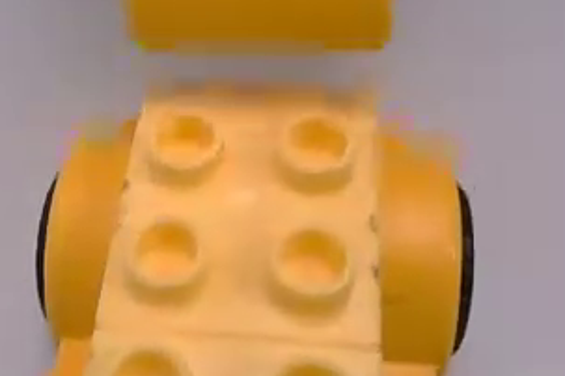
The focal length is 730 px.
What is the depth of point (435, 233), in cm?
9.5
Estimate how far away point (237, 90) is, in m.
0.10
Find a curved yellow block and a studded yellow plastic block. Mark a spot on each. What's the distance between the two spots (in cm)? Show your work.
Curved yellow block: pixel (418, 188), depth: about 9.8 cm
Studded yellow plastic block: pixel (248, 235), depth: about 8.7 cm
Gap in the image plane: about 2.4 cm
Depth gap = 9.8 - 8.7 = 1.1 cm
Total distance = sqrt(gap in the image plane^2 + depth gap^2) = sqrt(2.4^2 + 1.1^2) = 2.6 cm
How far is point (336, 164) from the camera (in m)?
0.09
